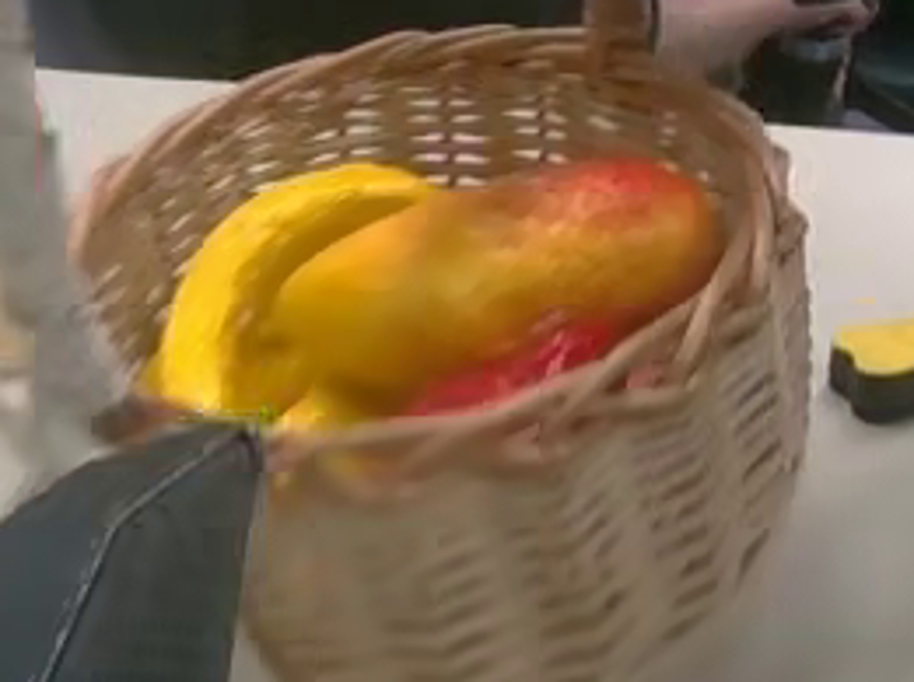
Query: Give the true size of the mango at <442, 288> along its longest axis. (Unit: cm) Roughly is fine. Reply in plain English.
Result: The estimate for the length of the mango at <442, 288> is 11 cm.
